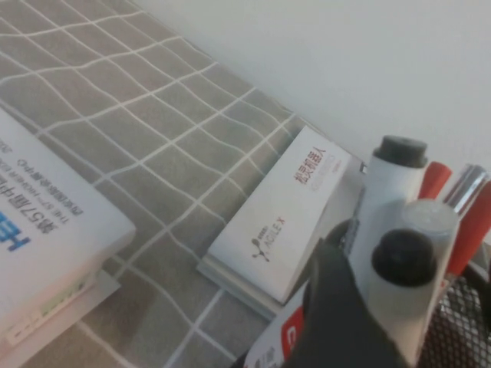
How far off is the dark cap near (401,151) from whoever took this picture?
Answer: approx. 0.141 metres
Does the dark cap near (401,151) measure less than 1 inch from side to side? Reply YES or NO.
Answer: YES
